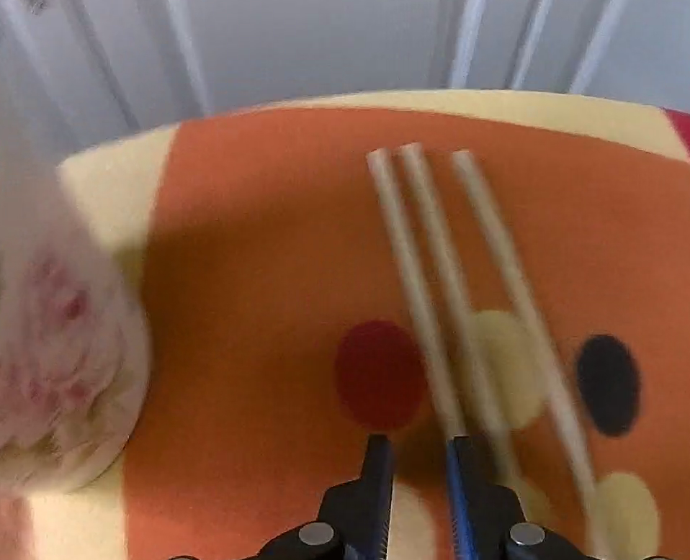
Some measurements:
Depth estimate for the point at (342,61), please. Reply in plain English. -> Seen from the camera, the point at (342,61) lies at a depth of 43.2 cm.
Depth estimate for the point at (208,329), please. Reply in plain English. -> Seen from the camera, the point at (208,329) lies at a depth of 14.9 cm.
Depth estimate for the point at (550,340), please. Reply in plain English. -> Seen from the camera, the point at (550,340) lies at a depth of 13.8 cm.
